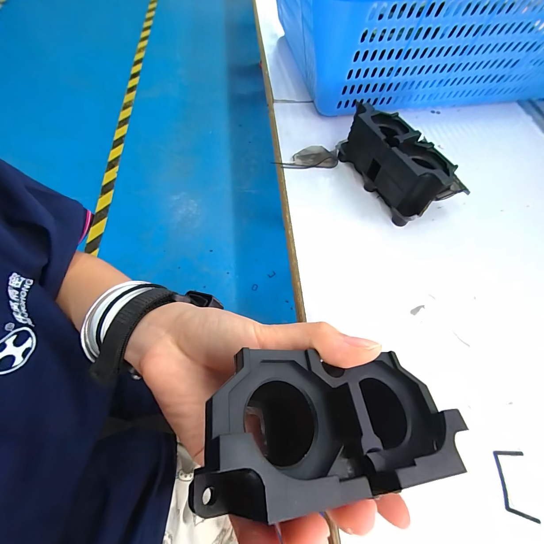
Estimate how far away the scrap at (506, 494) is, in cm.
15.1
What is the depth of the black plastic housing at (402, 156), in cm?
23.7
